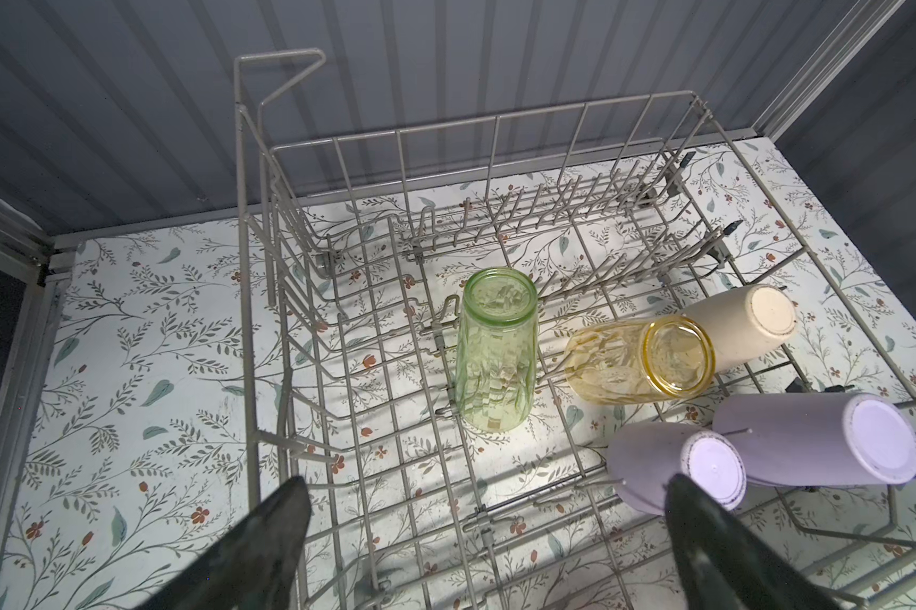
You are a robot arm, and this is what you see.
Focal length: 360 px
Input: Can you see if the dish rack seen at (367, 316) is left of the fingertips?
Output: yes
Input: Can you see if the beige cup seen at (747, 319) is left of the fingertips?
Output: no
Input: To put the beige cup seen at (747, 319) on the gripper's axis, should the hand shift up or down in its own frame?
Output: In the gripper's frame, pointing straight at the beige cup seen at (747, 319) requires the gripper to move down.
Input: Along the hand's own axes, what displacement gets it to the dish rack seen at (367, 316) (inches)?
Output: The gripper should go 6 in left, 5 in down and 13 in forward.
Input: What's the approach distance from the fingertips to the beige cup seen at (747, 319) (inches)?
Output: That'd be 9 in.
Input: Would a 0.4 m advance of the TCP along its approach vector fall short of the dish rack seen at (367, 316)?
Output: no
